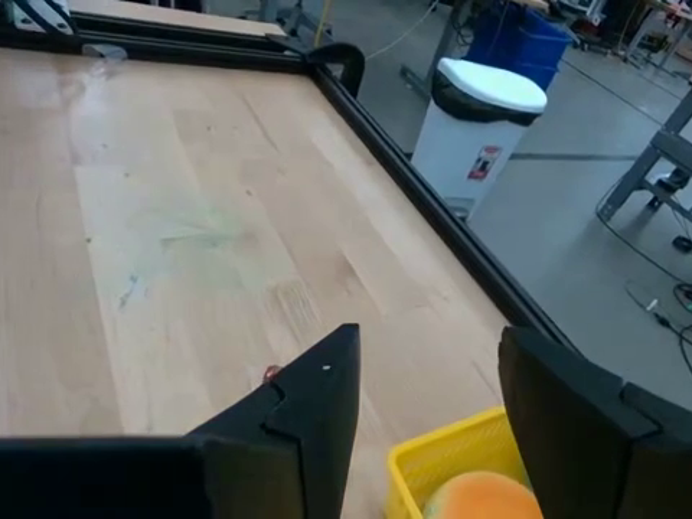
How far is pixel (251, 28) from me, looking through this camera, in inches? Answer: around 27.8 in
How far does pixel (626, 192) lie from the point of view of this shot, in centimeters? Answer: around 245.2 cm
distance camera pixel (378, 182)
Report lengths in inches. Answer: around 20.2 in
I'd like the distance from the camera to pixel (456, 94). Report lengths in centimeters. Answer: around 162.7 cm
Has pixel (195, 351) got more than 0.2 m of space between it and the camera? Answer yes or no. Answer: yes
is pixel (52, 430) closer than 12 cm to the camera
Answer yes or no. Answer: no
